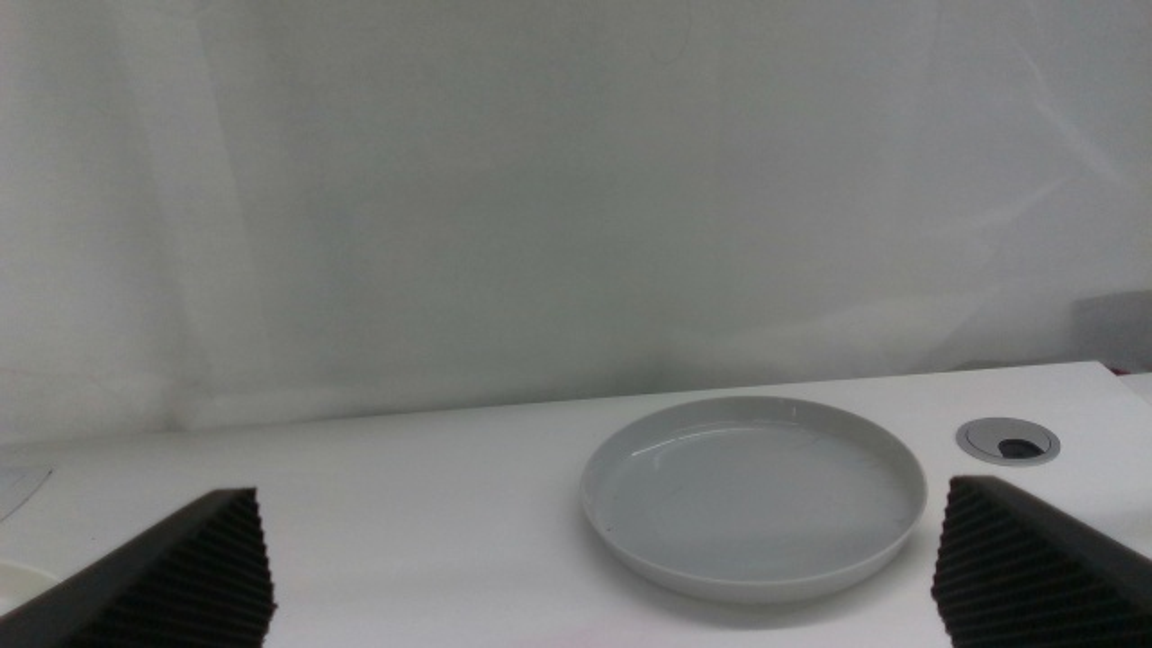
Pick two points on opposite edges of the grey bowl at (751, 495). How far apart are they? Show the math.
Physical size ≈ 18.3 cm
Edge pixels: (582, 500), (926, 500)
Size in the image = 926 - 582 = 344 px
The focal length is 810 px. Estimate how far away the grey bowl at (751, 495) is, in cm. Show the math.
Depth = focal length × physical size / size in the image = 810 × 18.3 / 344 = 43.1 cm
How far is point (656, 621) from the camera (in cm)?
38.4
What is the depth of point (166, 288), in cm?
59.8
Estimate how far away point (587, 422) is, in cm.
58.0
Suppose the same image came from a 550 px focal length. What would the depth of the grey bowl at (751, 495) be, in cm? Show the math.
Depth = focal length × physical size / size in the image = 550 × 18.3 / 344 = 29.3 cm
